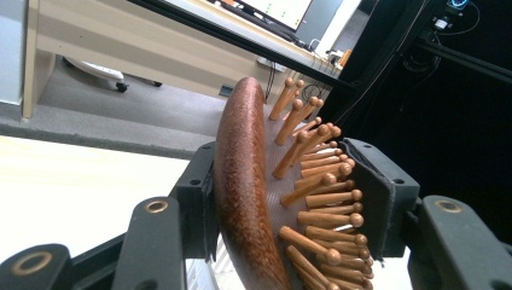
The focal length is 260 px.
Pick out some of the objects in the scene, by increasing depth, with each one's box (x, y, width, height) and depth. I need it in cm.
1. beige desk: [0, 137, 188, 125], 23.9 cm
2. beige desk: [23, 0, 316, 118], 109.2 cm
3. white office chair base: [63, 57, 65, 36], 152.0 cm

